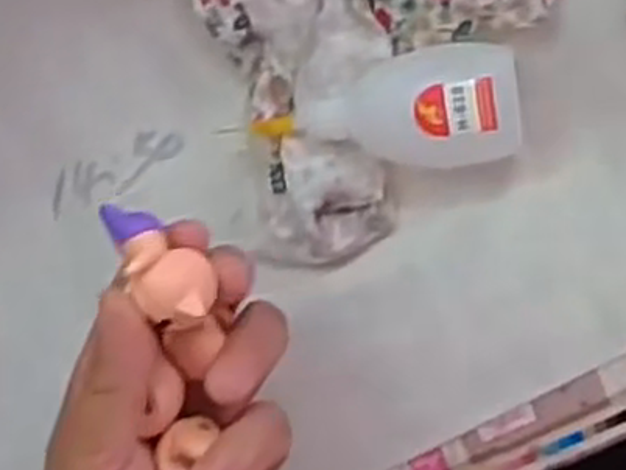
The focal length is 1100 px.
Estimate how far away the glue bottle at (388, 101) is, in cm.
42.3
